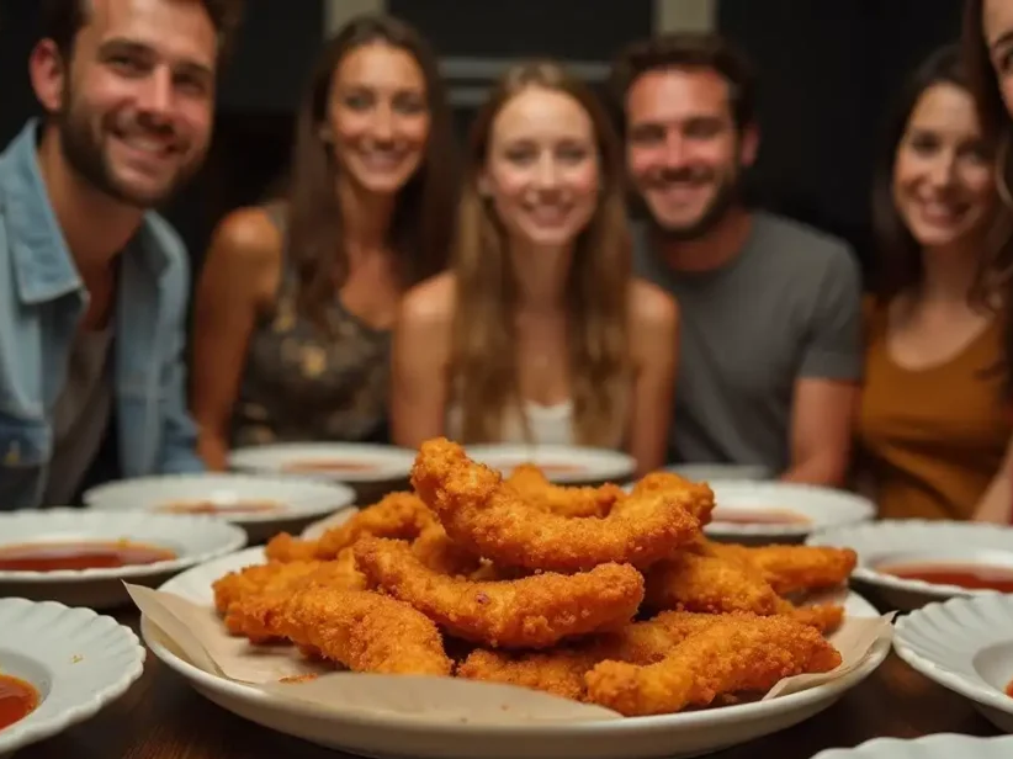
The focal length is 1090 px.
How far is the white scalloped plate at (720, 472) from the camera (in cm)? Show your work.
Edge pixels: (671, 471), (770, 471)
True size ≈ 11.0 cm
Size in pixels = 770 − 671 = 99 px
Depth = focal length × true size / size in pixels = 1090 × 11.0 / 99 = 121.1 cm
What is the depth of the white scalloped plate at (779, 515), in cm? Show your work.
Edge pixels: (712, 512), (875, 512)
True size ≈ 12.6 cm
Size in pixels = 875 − 712 = 163 px
Depth = focal length × true size / size in pixels = 1090 × 12.6 / 163 = 84.3 cm
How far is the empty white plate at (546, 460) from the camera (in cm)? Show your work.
Edge pixels: (470, 457), (635, 466)
True size ≈ 15.8 cm
Size in pixels = √((635 − 470)² + (466 − 457)²) = 165 px
Depth = focal length × true size / size in pixels = 1090 × 15.8 / 165 = 104.4 cm
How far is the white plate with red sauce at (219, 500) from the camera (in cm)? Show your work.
Edge pixels: (88, 490), (352, 504)
True size ≈ 20.6 cm
Size in pixels = √((352 − 88)² + (504 − 490)²) = 264 px
Depth = focal length × true size / size in pixels = 1090 × 20.6 / 264 = 85.1 cm
